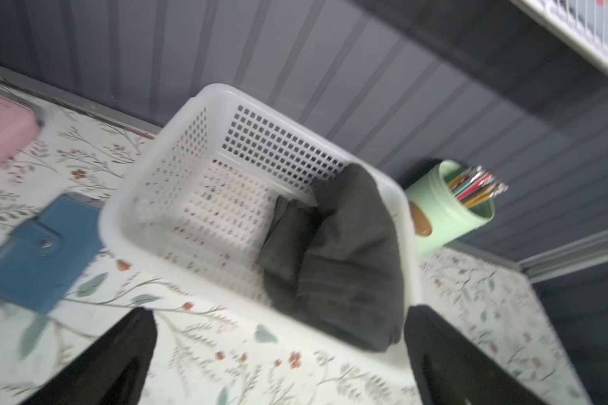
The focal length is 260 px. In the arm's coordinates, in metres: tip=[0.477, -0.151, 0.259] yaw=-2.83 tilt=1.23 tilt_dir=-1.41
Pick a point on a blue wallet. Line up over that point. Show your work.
Blue wallet: at (40, 253)
Where the gripper would land: (179, 383)
Error right in the picture ≈ -0.159 m
Error up in the picture ≈ 0.090 m
Picture right, in the arm's axes = (cos(yaw), sin(yaw)) = (cos(-2.83), sin(-2.83)) = (-0.952, -0.307)
Picture up, in the arm's axes = (-sin(yaw), cos(yaw)) = (0.307, -0.952)
Move = error right * picture right + error up * picture up = -0.159 * (-0.952, -0.307) + 0.090 * (0.307, -0.952) = (0.179, -0.037) m
New position = tip + move = (0.477, -0.151) + (0.179, -0.037) = (0.656, -0.188) m
Distance to move = sqrt(0.179^2 + (-0.037)^2) = 0.183 m
Lined up already (within 0.02 m)? 0.183 >= 0.02, so no
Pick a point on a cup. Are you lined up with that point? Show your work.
Cup: at (446, 215)
Where the gripper would land: (179, 383)
Error right in the picture ≈ 0.321 m
Error up in the picture ≈ 0.185 m
Picture right, in the arm's axes = (cos(yaw), sin(yaw)) = (cos(-2.83), sin(-2.83)) = (-0.952, -0.307)
Picture up, in the arm's axes = (-sin(yaw), cos(yaw)) = (0.307, -0.952)
Move = error right * picture right + error up * picture up = 0.321 * (-0.952, -0.307) + 0.185 * (0.307, -0.952) = (-0.249, -0.275) m
New position = tip + move = (0.477, -0.151) + (-0.249, -0.275) = (0.228, -0.426) m
Distance to move = sqrt((-0.249)^2 + (-0.275)^2) = 0.371 m
Lined up (within 0.02 m)? 0.371 >= 0.02, so no
